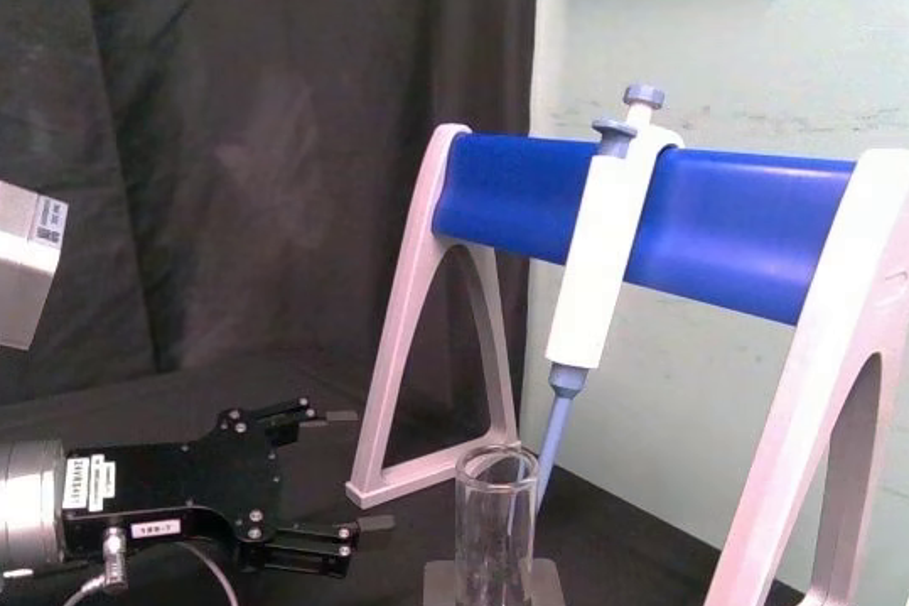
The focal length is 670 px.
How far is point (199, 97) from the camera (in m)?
0.65
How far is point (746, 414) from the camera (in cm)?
73.7
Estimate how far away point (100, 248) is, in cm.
63.9
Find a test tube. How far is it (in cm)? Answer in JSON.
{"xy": [494, 475], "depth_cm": 14.5}
